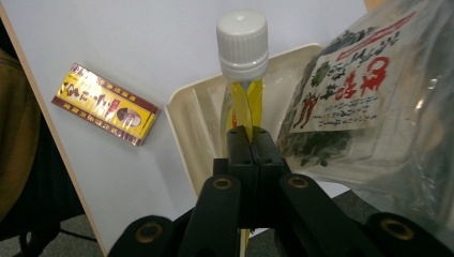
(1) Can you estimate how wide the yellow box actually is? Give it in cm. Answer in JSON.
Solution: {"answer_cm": 5.8}
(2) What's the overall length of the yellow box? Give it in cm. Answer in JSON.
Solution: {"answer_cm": 12.0}
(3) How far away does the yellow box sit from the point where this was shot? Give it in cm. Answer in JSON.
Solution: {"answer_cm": 29.7}
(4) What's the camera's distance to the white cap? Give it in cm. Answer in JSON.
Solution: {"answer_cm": 8.6}
